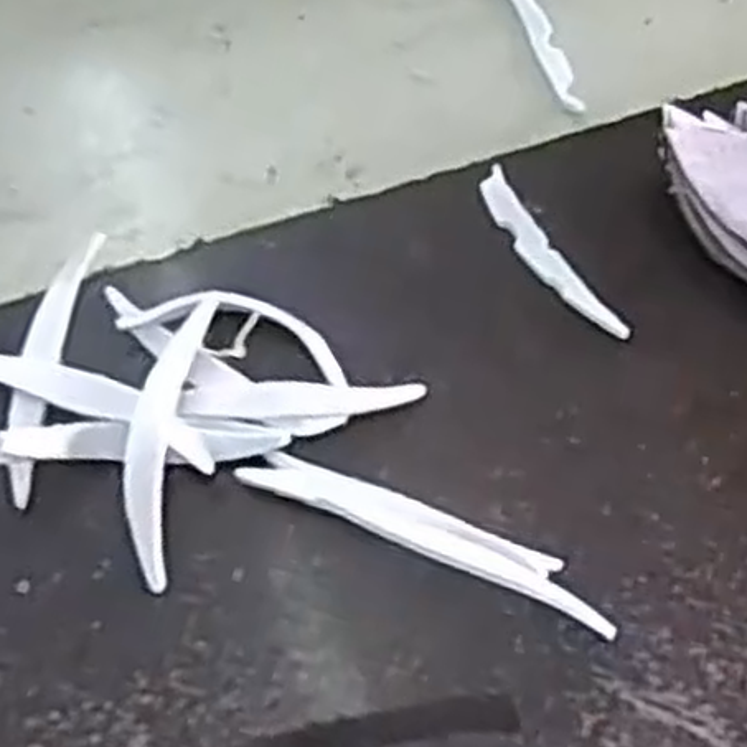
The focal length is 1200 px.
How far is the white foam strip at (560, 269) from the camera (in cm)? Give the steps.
Edge pixels: (489, 172), (626, 341)
True size ≈ 7.3 cm
Size in the image = √((626 − 489)² + (341 − 172)²) = 218 px
Distance from the camera = focal length × true size / size in the image = 1200 × 7.3 / 218 = 40.2 cm
